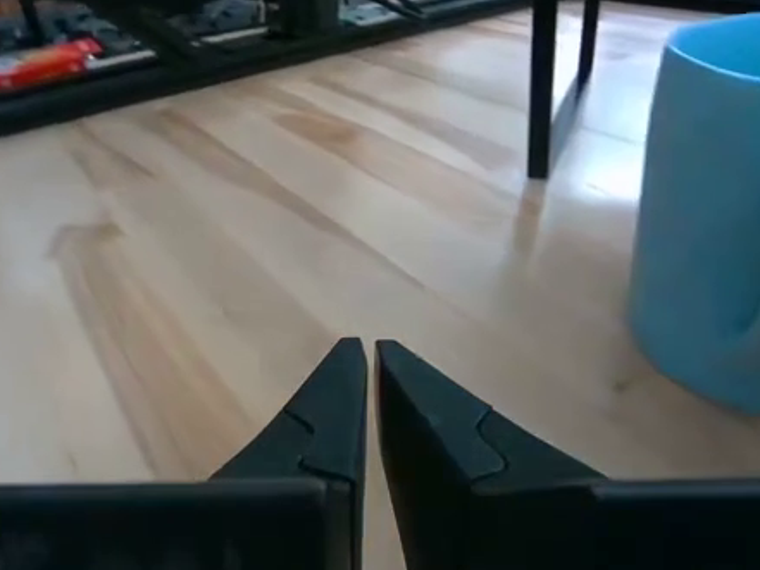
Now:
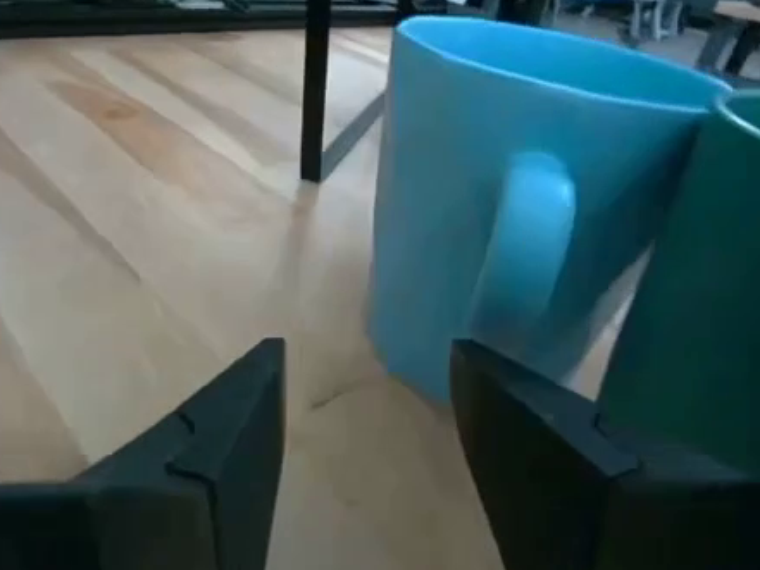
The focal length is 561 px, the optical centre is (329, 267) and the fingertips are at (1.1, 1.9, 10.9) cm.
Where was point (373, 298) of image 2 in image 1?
[637, 297]
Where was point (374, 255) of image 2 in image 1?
[637, 259]
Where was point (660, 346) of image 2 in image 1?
out of view
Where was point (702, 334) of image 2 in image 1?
out of view
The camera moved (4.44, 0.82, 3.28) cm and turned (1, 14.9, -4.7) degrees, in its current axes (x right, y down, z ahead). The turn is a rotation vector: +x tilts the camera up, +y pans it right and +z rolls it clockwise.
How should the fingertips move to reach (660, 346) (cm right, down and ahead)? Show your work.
Match in image 1: out of view, so can't triangulate
Depth by eye: about 11.0 cm
Right of the camera = (x - centre x) * depth / focal length = (660 - 329) * 11.0 / 561 = 6.5 cm
Down from the camera = (y - centre y) * depth / focal length = (346 - 267) * 11.0 / 561 = 1.5 cm
Offset = (right, down, depth) - fingertips = (6.5, 1.5, 11.0) - (1.1, 1.9, 10.9) = (5.4, -0.4, 0.1) cm
If I closed now, would that point be between the fingertips? no
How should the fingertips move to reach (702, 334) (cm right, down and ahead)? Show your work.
Match in image 1: out of view, so can't triangulate
Depth by eye: about 10.0 cm
Right of the camera = (x - centre x) * depth / focal length = (702 - 329) * 10.0 / 561 = 6.6 cm
Down from the camera = (y - centre y) * depth / focal length = (334 - 267) * 10.0 / 561 = 1.2 cm
Offset = (right, down, depth) - fingertips = (6.6, 1.2, 10.0) - (1.1, 1.9, 10.9) = (5.5, -0.7, -0.9) cm
If I closed now, would that point be between the fingertips? no
